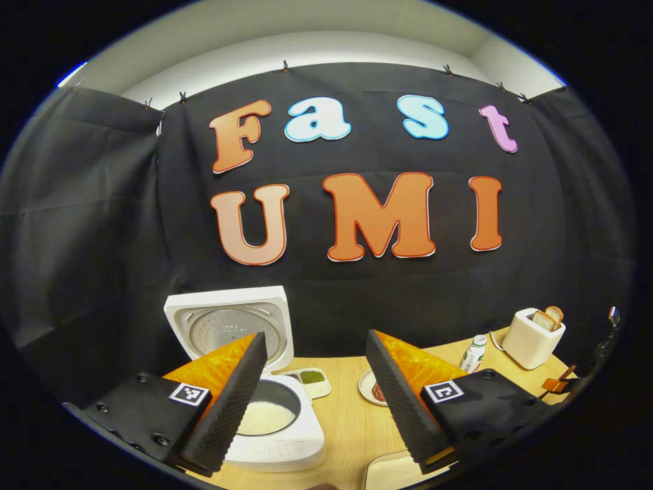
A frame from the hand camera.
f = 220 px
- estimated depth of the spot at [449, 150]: 606 millimetres
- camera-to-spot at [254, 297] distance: 333 millimetres
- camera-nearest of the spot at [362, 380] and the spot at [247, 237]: the spot at [362, 380]
